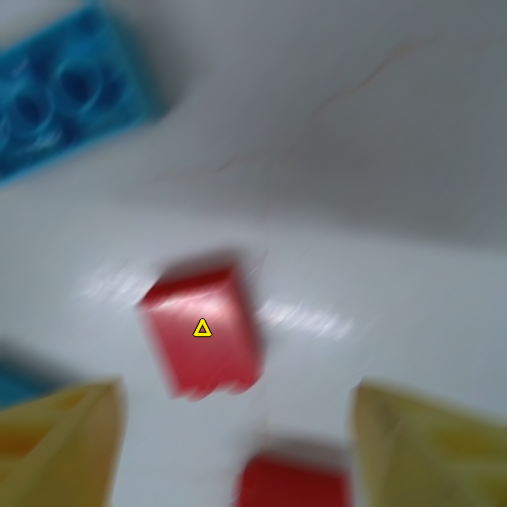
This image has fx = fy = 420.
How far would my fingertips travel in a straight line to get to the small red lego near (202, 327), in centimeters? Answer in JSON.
{"estimate_cm": 4.7}
